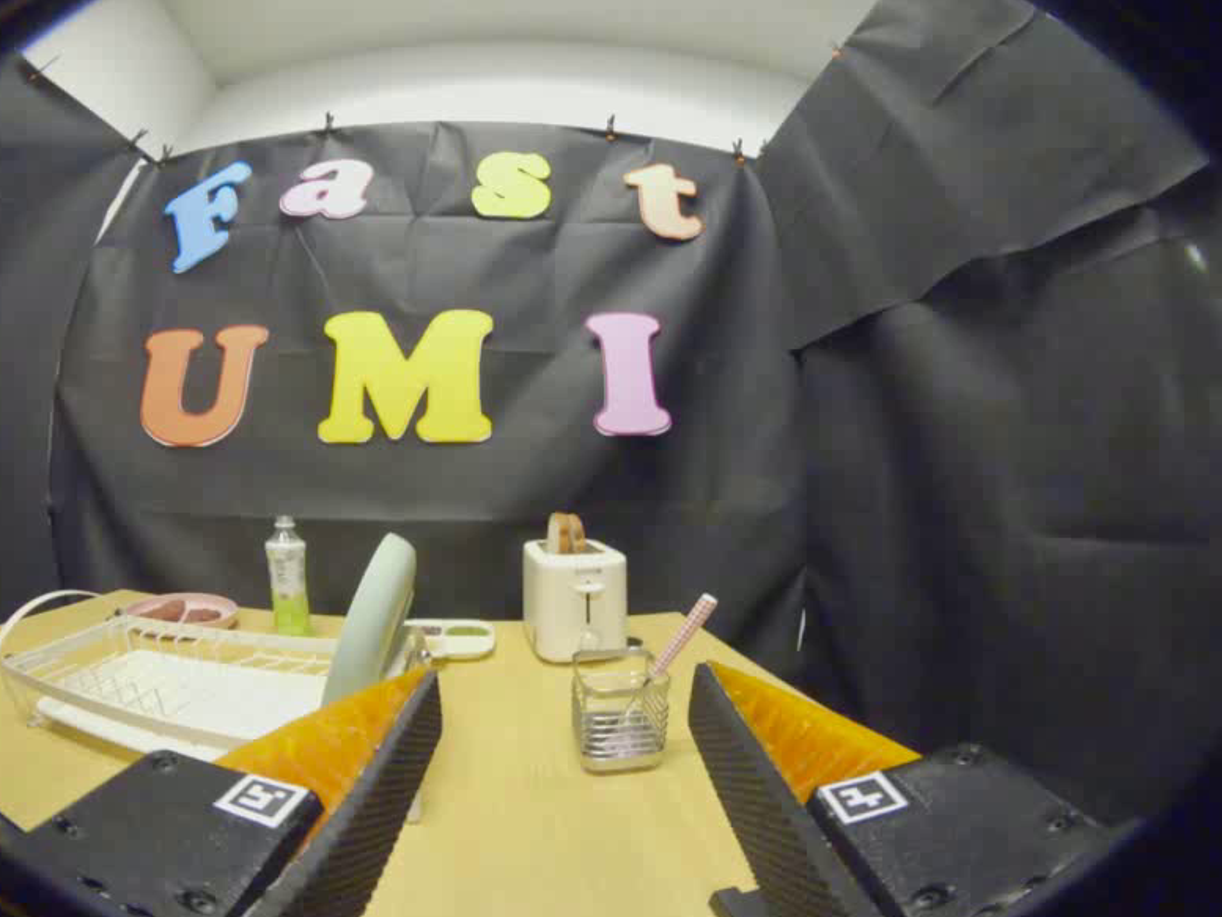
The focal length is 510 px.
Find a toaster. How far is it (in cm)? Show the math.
Pixel: (559, 609)
Endpoints: (524, 601), (625, 601)
Size in the image = 625 - 524 = 101 px
Actual size ≈ 13.3 cm
Depth = focal length × actual size / size in the image = 510 × 13.3 / 101 = 67.2 cm
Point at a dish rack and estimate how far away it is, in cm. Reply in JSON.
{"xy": [187, 688], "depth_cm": 35.8}
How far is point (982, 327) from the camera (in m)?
0.567
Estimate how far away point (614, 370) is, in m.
1.044
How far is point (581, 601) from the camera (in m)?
0.626
